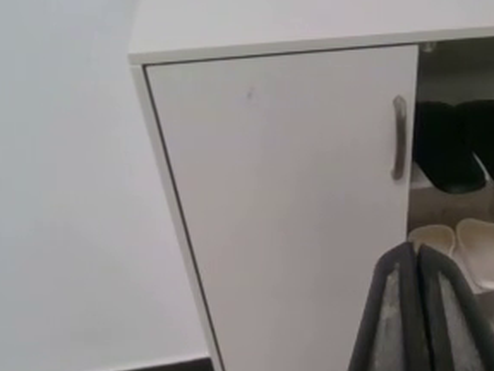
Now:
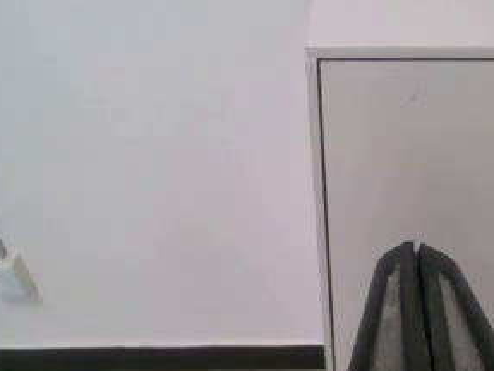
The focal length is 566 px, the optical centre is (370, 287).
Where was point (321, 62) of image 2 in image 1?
[147, 68]
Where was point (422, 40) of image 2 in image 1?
[247, 37]
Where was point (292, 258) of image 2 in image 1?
[172, 271]
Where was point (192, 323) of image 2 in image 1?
[76, 354]
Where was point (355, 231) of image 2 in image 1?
[217, 234]
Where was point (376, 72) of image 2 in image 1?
[205, 74]
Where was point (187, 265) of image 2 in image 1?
[59, 294]
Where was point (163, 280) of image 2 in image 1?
[35, 314]
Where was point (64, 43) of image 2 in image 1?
out of view
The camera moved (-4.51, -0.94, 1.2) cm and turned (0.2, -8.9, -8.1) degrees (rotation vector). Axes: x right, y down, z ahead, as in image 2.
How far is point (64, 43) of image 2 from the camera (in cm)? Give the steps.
In image 1: out of view, so can't triangulate
Depth by eye ≈ 77.1 cm
